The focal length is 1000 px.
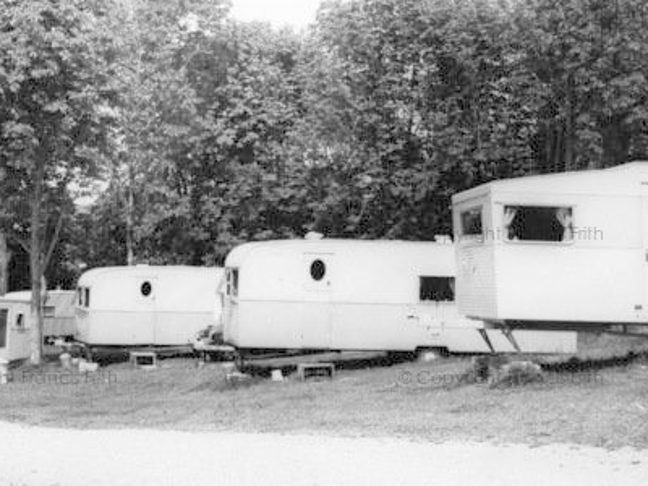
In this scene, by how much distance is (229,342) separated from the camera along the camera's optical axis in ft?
75.7

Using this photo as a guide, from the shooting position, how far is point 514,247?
57.4ft

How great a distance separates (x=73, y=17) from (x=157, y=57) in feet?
25.7

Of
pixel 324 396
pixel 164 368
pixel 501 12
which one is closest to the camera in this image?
pixel 324 396

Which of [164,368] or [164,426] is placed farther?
[164,368]

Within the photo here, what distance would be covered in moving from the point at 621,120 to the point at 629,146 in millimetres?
989

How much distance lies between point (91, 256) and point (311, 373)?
2628 cm

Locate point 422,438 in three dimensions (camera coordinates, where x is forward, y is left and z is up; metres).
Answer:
(12.14, -1.18, -2.36)

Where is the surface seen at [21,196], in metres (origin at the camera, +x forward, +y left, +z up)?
(33.30, 10.21, 1.56)

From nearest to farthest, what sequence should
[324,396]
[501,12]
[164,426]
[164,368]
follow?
[164,426], [324,396], [164,368], [501,12]

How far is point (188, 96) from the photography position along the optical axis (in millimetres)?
36590

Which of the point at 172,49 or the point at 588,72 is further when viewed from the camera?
the point at 172,49

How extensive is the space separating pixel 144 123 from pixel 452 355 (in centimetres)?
1863

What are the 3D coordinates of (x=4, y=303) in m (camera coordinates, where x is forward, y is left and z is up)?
(29.99, 9.74, -1.85)

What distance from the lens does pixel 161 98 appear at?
37.0 m

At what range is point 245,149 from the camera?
37.8 metres

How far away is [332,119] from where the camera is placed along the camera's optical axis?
33.3 metres

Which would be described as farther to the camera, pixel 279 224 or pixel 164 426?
pixel 279 224

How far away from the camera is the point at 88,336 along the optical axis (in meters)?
29.1

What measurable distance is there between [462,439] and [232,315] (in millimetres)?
11457

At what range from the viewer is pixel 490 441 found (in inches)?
463

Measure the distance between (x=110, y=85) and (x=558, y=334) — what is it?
16.3 m

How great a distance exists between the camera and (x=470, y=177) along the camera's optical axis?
1245 inches
